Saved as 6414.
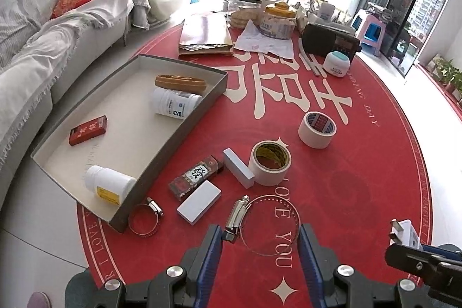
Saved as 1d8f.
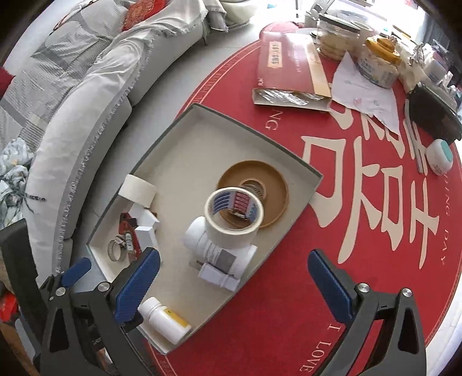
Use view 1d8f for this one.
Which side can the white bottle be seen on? left
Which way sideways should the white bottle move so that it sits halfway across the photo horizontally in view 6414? right
